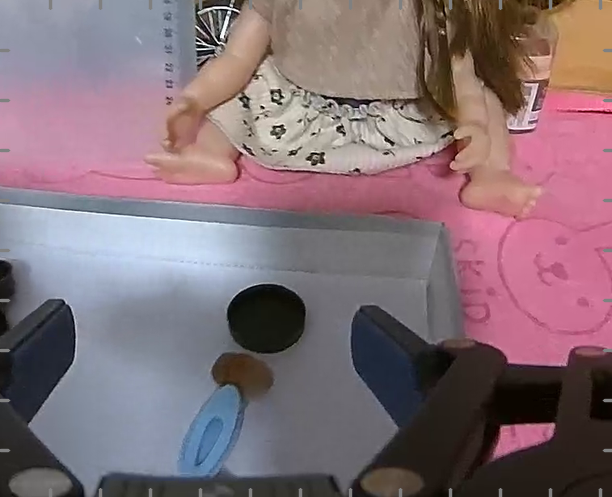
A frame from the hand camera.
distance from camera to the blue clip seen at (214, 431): 212 mm
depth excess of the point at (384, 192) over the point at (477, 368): 241 mm
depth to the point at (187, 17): 331 mm
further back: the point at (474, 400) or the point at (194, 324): the point at (194, 324)
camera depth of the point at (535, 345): 254 mm
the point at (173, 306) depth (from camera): 265 mm
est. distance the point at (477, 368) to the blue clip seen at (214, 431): 143 mm
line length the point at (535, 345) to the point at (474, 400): 192 mm
